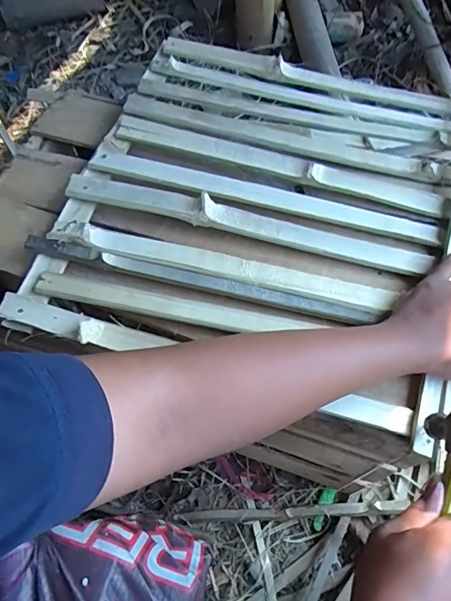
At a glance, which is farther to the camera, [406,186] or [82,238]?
[406,186]

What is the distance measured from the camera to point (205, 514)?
693 millimetres

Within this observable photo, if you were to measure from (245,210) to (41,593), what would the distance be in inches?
18.50

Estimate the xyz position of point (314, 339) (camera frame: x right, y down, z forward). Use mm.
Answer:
(70, 31, 341)

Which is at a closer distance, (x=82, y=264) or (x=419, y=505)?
(x=419, y=505)

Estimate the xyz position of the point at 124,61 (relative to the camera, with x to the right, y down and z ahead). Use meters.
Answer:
(-0.247, -0.584, 1.113)

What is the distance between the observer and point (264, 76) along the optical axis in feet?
2.049

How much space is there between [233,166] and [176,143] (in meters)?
0.078

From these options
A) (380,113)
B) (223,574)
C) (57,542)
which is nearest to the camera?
(57,542)

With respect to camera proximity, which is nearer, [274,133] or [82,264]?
[82,264]

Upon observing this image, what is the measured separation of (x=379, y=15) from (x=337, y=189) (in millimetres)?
874

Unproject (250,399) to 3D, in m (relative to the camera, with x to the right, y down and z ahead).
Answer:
(0.017, 0.068, 0.292)

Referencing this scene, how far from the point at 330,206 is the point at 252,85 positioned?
8.68 inches

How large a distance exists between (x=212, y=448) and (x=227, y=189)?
332 mm

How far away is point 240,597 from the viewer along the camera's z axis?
652 mm

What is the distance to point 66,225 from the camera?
0.489 m

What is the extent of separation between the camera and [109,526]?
0.482 metres

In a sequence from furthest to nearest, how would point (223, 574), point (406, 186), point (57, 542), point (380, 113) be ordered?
point (223, 574), point (380, 113), point (406, 186), point (57, 542)

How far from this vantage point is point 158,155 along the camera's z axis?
1.824 feet

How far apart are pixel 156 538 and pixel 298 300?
1.059ft

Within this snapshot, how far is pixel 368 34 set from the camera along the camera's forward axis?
1.101 m

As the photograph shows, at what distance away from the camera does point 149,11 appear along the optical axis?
1.160 meters

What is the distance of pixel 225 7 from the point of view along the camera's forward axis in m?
1.072
